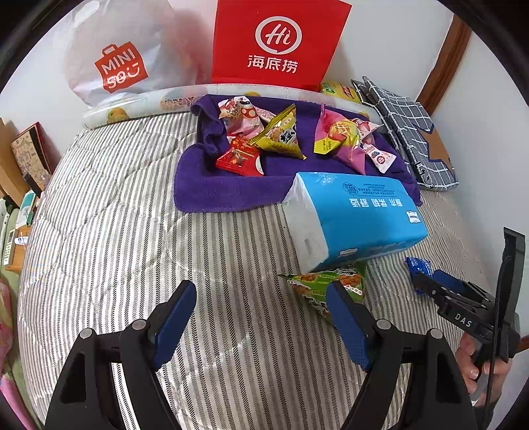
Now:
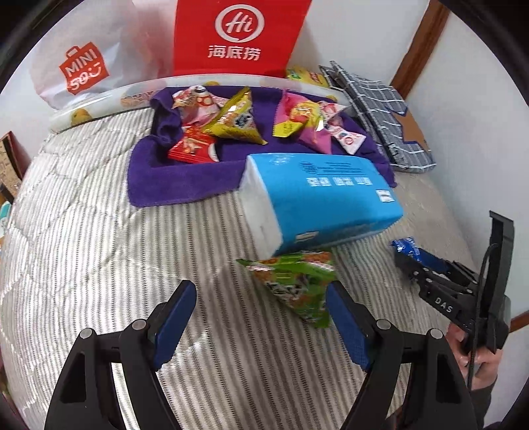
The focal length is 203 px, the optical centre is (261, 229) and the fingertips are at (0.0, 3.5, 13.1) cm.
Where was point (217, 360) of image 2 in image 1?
[257, 359]
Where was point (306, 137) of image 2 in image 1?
[343, 155]
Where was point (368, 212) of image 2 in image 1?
[398, 232]
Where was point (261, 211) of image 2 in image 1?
[307, 226]
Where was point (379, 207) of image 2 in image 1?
[407, 227]
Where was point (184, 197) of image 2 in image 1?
[232, 207]
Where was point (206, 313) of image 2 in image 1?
[250, 316]
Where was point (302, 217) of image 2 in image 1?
[345, 235]
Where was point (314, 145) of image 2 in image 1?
[350, 163]
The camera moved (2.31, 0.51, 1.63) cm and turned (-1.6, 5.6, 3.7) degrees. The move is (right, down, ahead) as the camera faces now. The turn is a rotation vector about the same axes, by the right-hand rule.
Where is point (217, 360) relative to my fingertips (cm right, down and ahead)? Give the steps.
Same point in image 1: (257, 359)
Lens distortion: too large to triangulate
Depth by eye ≈ 13.1 cm
Right of the camera ≈ -3.4 cm
Down from the camera ≈ 10.1 cm
From the fingertips = (right, down, depth) − fingertips = (-3.4, 10.1, 13.1) − (0.0, 3.5, 13.1) = (-3.4, 6.6, 0.0) cm
Between the fingers? no
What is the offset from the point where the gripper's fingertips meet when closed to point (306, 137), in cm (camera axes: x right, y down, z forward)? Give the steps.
Same point in image 1: (343, 155)
Lens distortion: too large to triangulate
Depth by eye ≈ 25.6 cm
Right of the camera ≈ 6.2 cm
Down from the camera ≈ -12.7 cm
From the fingertips = (right, down, depth) − fingertips = (6.2, -12.7, 25.6) − (0.0, 3.5, 13.1) = (6.2, -16.2, 12.5) cm
Between the fingers? no
